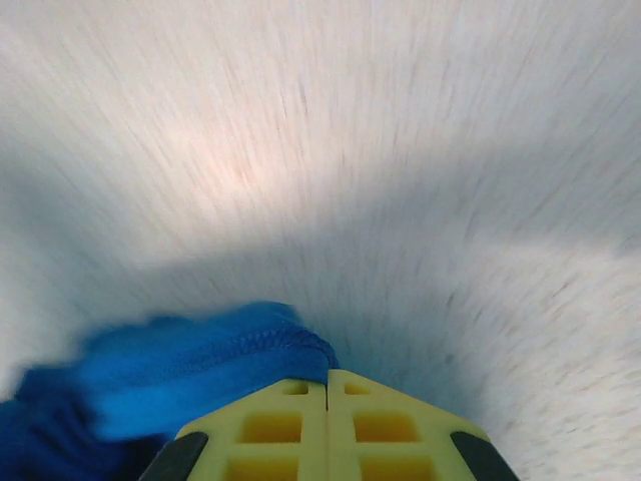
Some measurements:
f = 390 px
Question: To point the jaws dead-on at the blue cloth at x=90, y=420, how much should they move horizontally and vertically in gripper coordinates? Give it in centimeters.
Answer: Left: 13.4 cm / down: 11.6 cm.

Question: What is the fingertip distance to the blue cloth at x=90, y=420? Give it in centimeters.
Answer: 19.7 cm.

